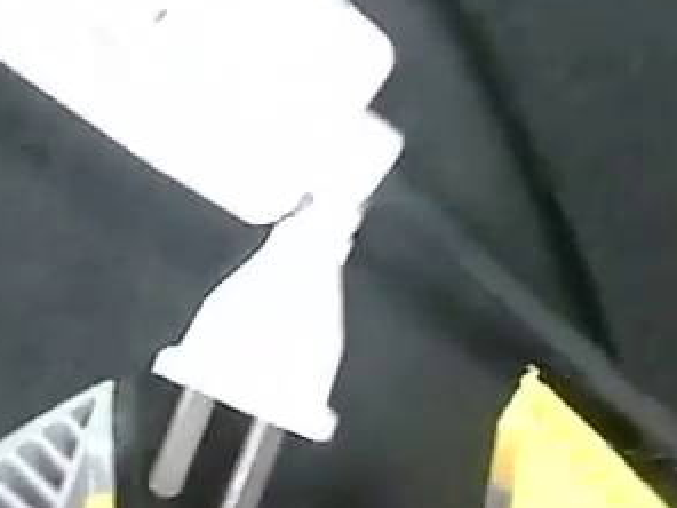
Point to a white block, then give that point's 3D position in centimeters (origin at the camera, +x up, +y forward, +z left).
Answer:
(158, 26), at (2.7, 12.2, 2.1)

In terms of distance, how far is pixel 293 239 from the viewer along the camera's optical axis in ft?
0.454

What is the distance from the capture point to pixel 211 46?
124 millimetres

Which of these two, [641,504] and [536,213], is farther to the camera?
[536,213]

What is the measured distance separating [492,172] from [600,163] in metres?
0.016

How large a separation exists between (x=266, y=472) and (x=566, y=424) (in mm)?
42

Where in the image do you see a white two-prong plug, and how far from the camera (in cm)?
(261, 346), 13.4 cm

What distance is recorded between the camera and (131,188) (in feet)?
0.466

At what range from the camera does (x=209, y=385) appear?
0.136 meters

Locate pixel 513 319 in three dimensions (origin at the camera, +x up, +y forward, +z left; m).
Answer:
(-0.010, 0.160, -0.026)

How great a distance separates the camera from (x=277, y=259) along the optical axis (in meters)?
0.138

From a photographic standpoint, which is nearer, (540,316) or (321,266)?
(321,266)

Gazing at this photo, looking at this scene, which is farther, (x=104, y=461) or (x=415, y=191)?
(x=415, y=191)

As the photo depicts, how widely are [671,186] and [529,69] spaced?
2.9 centimetres

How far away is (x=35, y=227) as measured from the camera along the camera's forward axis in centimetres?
13.9

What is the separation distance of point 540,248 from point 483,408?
2.5 cm

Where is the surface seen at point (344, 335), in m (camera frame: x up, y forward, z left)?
(-0.012, 0.153, -0.001)

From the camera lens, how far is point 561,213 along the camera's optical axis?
16.0cm

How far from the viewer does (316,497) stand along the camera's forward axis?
156 mm
